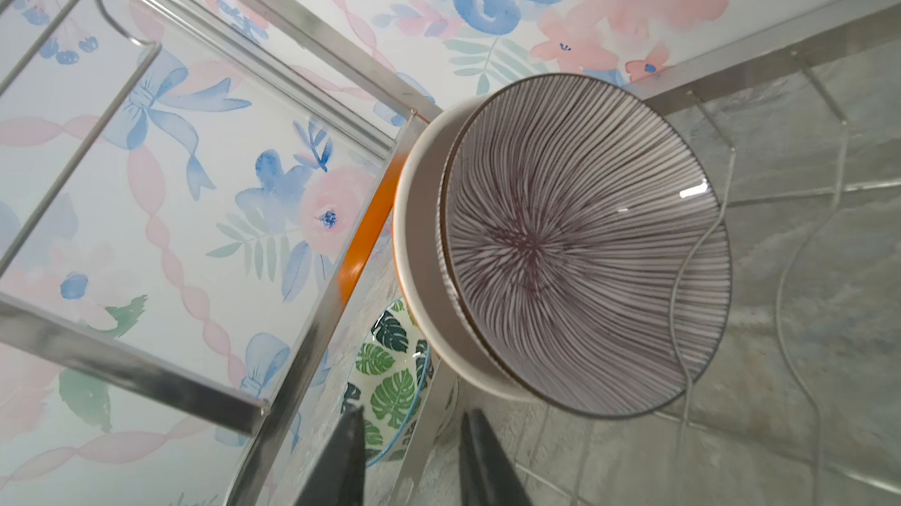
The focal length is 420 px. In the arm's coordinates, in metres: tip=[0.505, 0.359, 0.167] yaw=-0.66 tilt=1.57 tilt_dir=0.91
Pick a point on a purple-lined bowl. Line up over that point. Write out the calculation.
Purple-lined bowl: at (584, 246)
Going straight down, the gripper lands at: (406, 433)
Error right in the picture: about 0.034 m
Error up in the picture: about 0.095 m
Picture right, in the arm's axes = (cos(yaw), sin(yaw)) = (cos(-0.66), sin(-0.66)) = (0.790, -0.613)
Picture up, in the arm's axes = (-sin(yaw), cos(yaw)) = (0.613, 0.790)
Move = error right * picture right + error up * picture up = 0.034 * (0.790, -0.613) + 0.095 * (0.613, 0.790) = (0.085, 0.054) m
Target = tip + move = (0.505, 0.359) + (0.085, 0.054) = (0.590, 0.413) m
Length of the move = sqrt(0.085^2 + 0.054^2) = 0.101 m
Lined up before the move (within 0.02 m)? 0.101 >= 0.02, so no
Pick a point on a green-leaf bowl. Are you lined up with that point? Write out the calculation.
Green-leaf bowl: at (396, 376)
Going straight down, the gripper lands at: (406, 433)
Error right in the picture: about -0.176 m
Error up in the picture: about 0.203 m
Picture right, in the arm's axes = (cos(yaw), sin(yaw)) = (cos(-0.66), sin(-0.66)) = (0.790, -0.613)
Picture up, in the arm's axes = (-sin(yaw), cos(yaw)) = (0.613, 0.790)
Move = error right * picture right + error up * picture up = -0.176 * (0.790, -0.613) + 0.203 * (0.613, 0.790) = (-0.015, 0.268) m
Target = tip + move = (0.505, 0.359) + (-0.015, 0.268) = (0.490, 0.627) m
Length of the move = sqrt((-0.015)^2 + 0.268^2) = 0.268 m
Lined up (within 0.02 m)? 0.268 >= 0.02, so no
